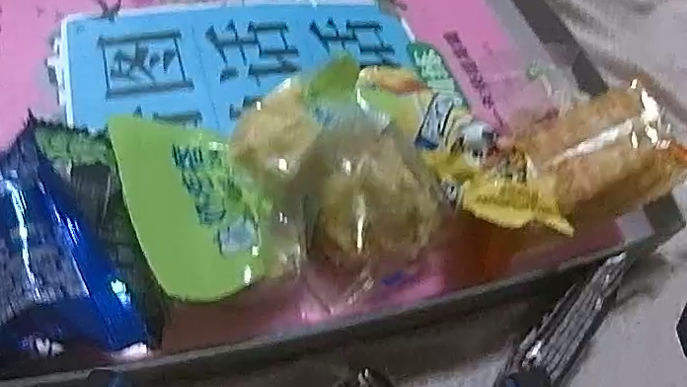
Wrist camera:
gripper opening for the green packet located at (213, 236) - 36 mm
the green packet located at (213, 236) depth from viewpoint - 168 mm
true distance the green packet located at (213, 236) to the blue packet located at (11, 276) - 57 mm
